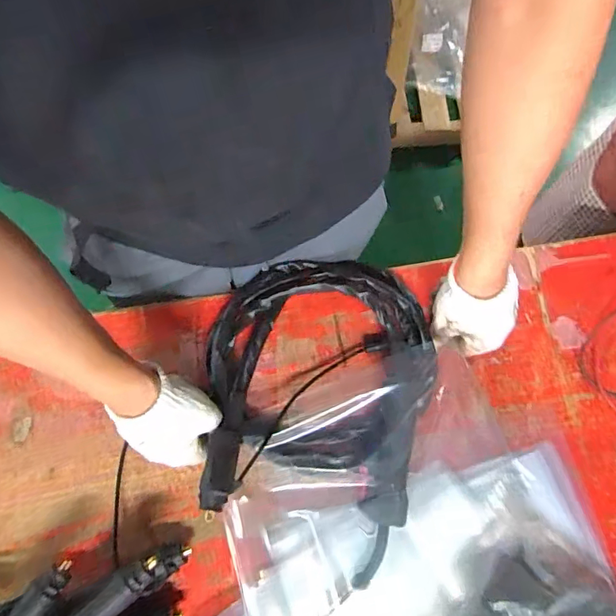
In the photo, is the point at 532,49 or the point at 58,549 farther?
the point at 58,549

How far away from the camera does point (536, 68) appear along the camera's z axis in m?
0.320

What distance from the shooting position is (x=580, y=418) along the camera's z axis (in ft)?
1.813

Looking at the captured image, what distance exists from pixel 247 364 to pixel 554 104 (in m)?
0.383

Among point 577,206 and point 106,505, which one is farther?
point 577,206

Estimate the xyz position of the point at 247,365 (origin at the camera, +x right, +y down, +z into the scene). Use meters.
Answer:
(-0.070, 0.066, 0.532)

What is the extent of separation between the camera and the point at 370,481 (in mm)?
488

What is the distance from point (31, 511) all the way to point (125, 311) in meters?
0.251

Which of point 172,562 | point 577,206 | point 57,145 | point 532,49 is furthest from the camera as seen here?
point 577,206

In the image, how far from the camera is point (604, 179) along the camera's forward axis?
687mm

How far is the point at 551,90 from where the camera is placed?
322 mm

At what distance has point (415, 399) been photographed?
51.5 cm

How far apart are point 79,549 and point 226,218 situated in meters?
0.407

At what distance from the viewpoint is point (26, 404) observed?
1.834ft

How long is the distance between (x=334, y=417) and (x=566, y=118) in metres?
0.363

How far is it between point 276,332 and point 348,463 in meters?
0.182

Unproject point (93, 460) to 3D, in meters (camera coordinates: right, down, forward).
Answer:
(-0.251, 0.178, 0.537)

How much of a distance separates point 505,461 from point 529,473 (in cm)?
2.9

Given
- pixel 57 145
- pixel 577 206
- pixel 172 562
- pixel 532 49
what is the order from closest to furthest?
pixel 57 145, pixel 532 49, pixel 172 562, pixel 577 206

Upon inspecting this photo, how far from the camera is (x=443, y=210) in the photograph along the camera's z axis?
4.710ft

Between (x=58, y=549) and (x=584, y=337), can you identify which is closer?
(x=58, y=549)

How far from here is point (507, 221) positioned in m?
0.407

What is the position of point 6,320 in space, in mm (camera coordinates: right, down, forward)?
(-226, 10, 343)
